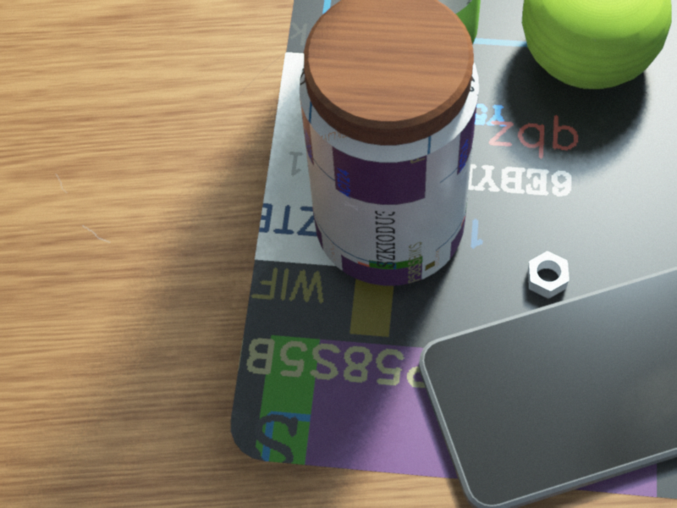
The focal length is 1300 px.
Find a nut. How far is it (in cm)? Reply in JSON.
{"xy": [553, 264], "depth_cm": 56.2}
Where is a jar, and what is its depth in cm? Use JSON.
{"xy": [388, 135], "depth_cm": 45.6}
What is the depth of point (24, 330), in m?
0.56
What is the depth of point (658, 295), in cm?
55.0
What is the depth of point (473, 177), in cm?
58.8
